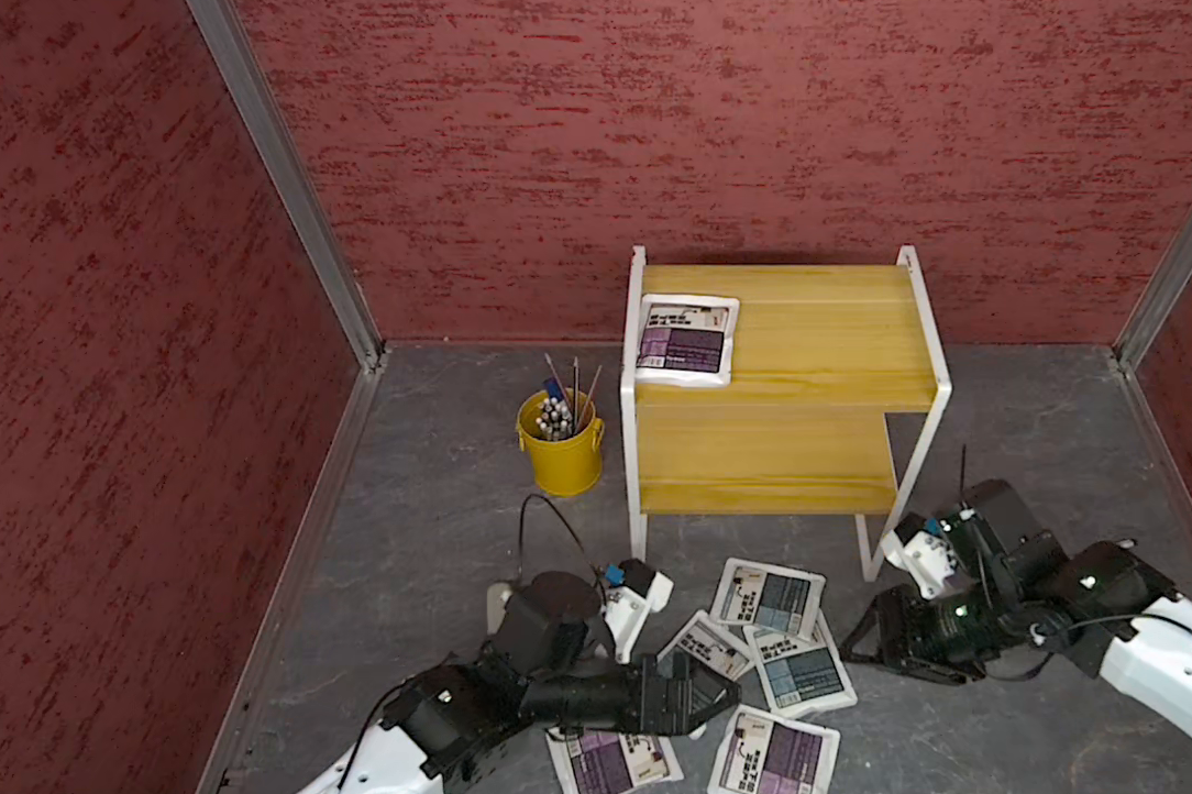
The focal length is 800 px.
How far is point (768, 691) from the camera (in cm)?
88.7
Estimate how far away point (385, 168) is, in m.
1.037
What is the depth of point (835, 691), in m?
0.887
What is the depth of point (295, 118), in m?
0.982
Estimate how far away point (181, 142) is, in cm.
83.4
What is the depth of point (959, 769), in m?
0.846
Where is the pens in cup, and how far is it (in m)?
(559, 419), 0.925 m
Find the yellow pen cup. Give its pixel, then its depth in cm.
(570, 466), 102.7 cm
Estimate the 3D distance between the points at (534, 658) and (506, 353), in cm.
71.6
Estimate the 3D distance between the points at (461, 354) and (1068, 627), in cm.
96.4
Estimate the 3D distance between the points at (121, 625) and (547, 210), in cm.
66.7
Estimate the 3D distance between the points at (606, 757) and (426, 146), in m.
0.765
